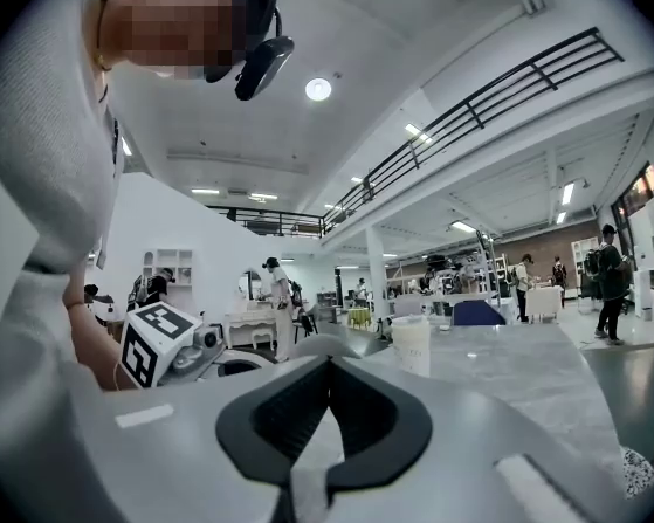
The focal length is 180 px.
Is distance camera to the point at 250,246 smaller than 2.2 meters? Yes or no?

No.

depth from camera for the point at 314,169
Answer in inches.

202.5 inches.

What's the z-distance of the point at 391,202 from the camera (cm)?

310.5 centimeters.

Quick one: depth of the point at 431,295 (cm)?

265.7 centimeters.

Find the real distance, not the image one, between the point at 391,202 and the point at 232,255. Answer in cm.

320.2 centimeters.

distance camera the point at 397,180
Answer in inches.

125.8 inches.

